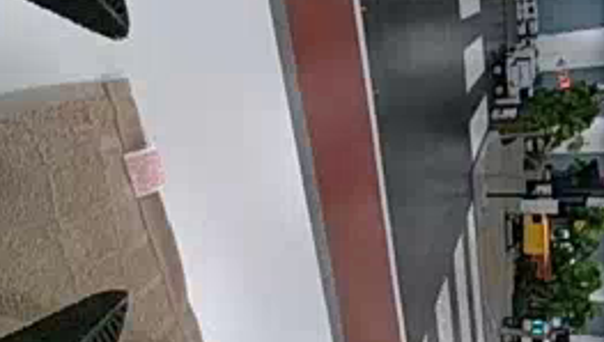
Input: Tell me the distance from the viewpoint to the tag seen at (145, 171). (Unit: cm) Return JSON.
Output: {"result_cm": 29}
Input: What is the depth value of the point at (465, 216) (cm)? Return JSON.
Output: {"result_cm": 596}
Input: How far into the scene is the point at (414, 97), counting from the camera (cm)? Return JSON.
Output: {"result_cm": 410}
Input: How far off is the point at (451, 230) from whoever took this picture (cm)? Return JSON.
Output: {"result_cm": 521}
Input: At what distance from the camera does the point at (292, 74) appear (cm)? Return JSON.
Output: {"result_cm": 221}
